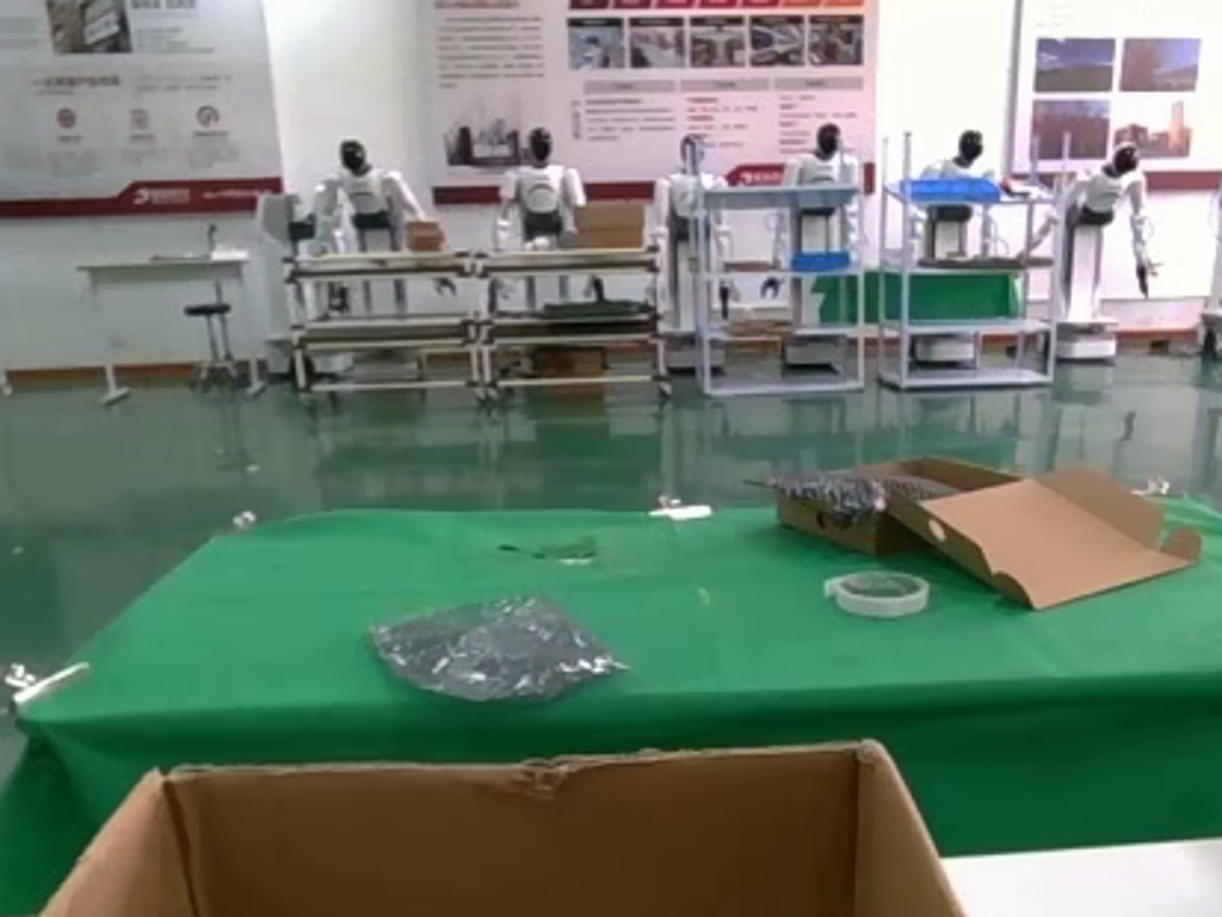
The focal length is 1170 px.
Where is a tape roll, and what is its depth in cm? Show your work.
Location: (880, 590)
Edge pixels: (826, 596), (930, 596)
Apparent size = 930 - 826 = 104 px
Physical size ≈ 9.3 cm
Distance = focal length × physical size / apparent size = 1170 × 9.3 / 104 = 104.6 cm
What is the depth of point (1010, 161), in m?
7.382
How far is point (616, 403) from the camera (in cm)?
643.5
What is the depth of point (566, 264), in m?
6.344
